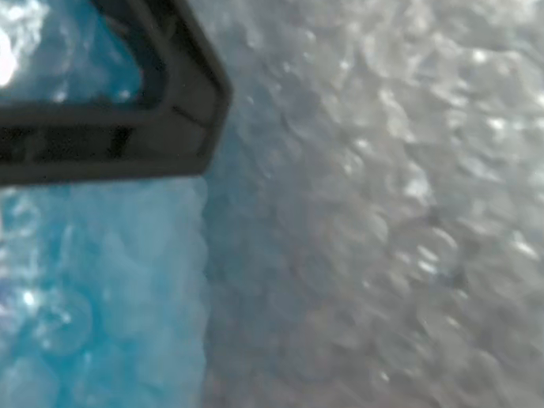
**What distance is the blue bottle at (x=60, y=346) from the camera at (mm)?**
roughly 77 mm

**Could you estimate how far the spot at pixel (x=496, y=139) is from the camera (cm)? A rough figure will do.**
roughly 10 cm

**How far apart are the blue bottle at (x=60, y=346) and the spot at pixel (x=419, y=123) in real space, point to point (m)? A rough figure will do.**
roughly 0.07 m

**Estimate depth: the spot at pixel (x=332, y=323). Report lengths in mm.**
roughly 121 mm

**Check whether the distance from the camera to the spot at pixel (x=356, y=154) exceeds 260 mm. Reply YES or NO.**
NO

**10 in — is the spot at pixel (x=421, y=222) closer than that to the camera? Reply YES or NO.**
YES

